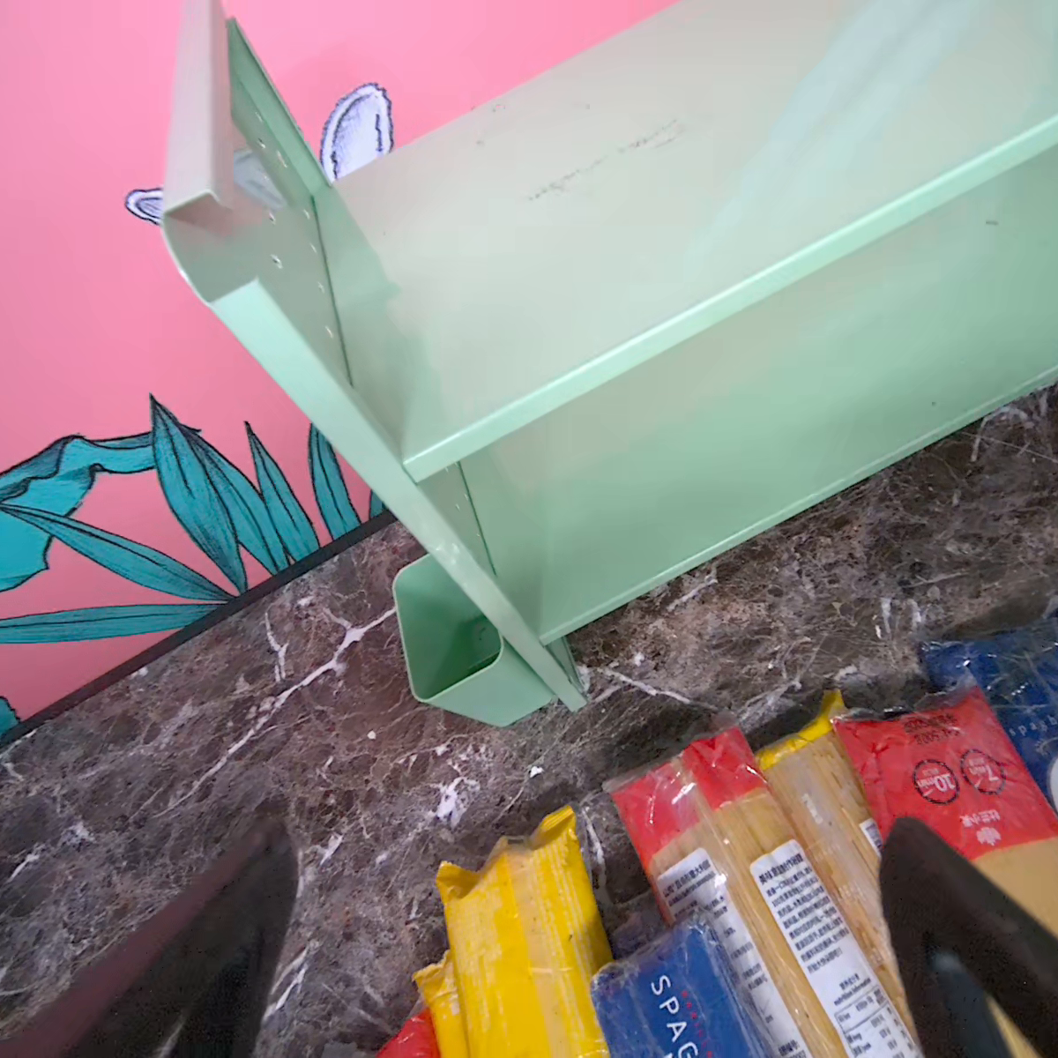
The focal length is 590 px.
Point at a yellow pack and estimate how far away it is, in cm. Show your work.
Position in the image: (526, 938)
Endpoints: (450, 955), (603, 929)
Size in the image = sqrt((603 - 450)**2 + (955 - 929)**2) = 155 px
Actual size ~ 8.4 cm
Distance from the camera = focal length * actual size / size in the image = 590 * 8.4 / 155 = 32.0 cm
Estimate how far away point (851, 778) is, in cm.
33.5
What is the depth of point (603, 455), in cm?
36.6
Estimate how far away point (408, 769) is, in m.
0.43
